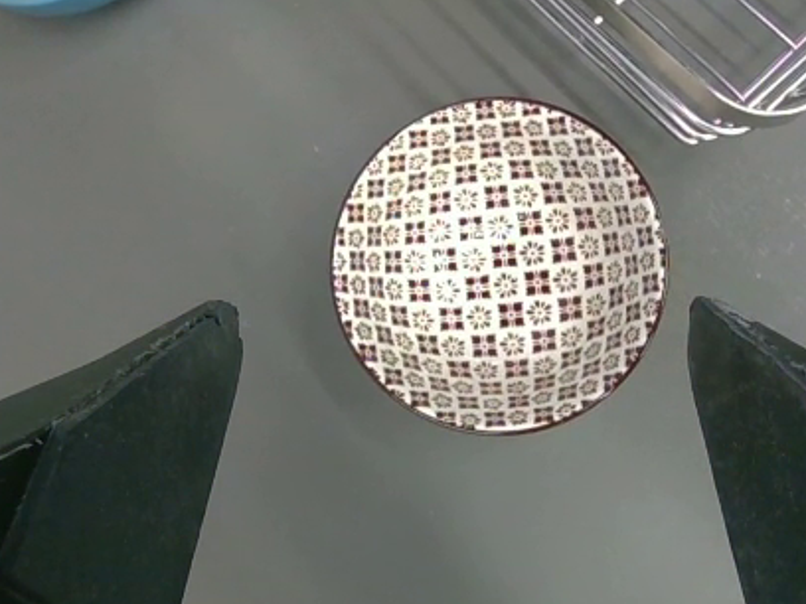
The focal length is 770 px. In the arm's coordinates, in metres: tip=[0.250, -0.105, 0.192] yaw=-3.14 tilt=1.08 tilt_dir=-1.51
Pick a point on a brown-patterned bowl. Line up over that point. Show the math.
Brown-patterned bowl: at (502, 263)
Going straight down, the gripper lands at: (502, 346)
Error right in the picture: about 0.000 m
Error up in the picture: about 0.028 m
Picture right, in the arm's axes = (cos(yaw), sin(yaw)) = (cos(-3.14), sin(-3.14)) = (-1.000, -0.002)
Picture up, in the arm's axes = (-sin(yaw), cos(yaw)) = (0.002, -1.000)
Move = error right * picture right + error up * picture up = 0.000 * (-1.000, -0.002) + 0.028 * (0.002, -1.000) = (0.000, -0.028) m
Target = tip + move = (0.250, -0.105) + (0.000, -0.028) = (0.250, -0.133) m
Distance to move = sqrt(0.000^2 + (-0.028)^2) = 0.028 m
Lined up before moving (within 0.02 m)? 0.028 >= 0.02, so no
